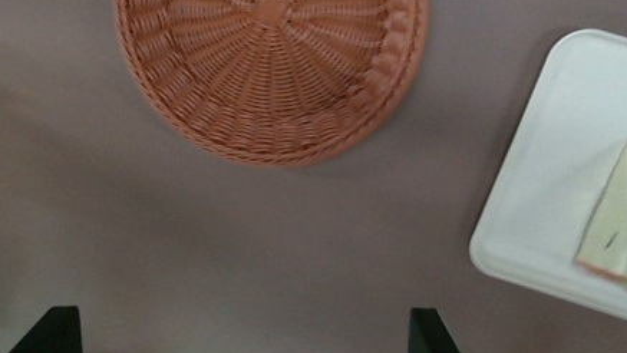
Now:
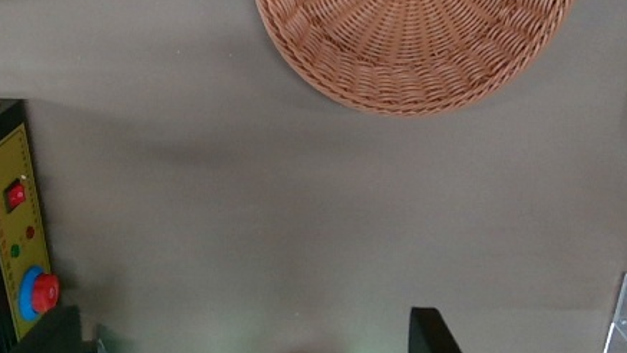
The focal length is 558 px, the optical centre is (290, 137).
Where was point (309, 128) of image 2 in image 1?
[159, 146]
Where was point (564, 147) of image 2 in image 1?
[396, 241]
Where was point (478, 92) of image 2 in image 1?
[301, 156]
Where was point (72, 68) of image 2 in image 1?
out of view
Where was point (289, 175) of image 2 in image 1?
[133, 185]
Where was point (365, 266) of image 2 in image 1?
[187, 296]
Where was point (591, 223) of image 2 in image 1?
hidden
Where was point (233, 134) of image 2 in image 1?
[91, 130]
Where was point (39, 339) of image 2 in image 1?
on the gripper
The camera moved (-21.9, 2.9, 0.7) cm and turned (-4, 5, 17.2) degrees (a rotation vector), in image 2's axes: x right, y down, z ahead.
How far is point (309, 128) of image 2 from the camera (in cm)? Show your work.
Same point in image 1: (159, 146)
Lens distortion: small
Without the rotation = (159, 146) rotated by (4, -5, -17.2) degrees = (110, 154)
Parallax in x = 110 − 309 = -199 px
Pixels from centre = 110 − 290 = -180 px
Depth = (focal length × move right − pixels from centre × move ahead) / parallax = (558 × (-21.9) − (-180) × 0.7) / (-199) = (-12220.2 − (-126)) / (-199) = -12094.2 / (-199) = 60.8 cm
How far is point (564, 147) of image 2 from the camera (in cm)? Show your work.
Same point in image 1: (396, 241)
Lens distortion: small
Without the rotation = (396, 241) rotated by (4, -5, -17.2) degrees = (366, 173)
Parallax in x = 366 − 564 = -198 px
Pixels from centre = 366 − 290 = 76 px
Depth = (focal length × move right − pixels from centre × move ahead) / parallax = (558 × (-21.9) − 76 × 0.7) / (-198) = (-12220.2 − 53.2) / (-198) = -12273.4 / (-198) = 62.0 cm
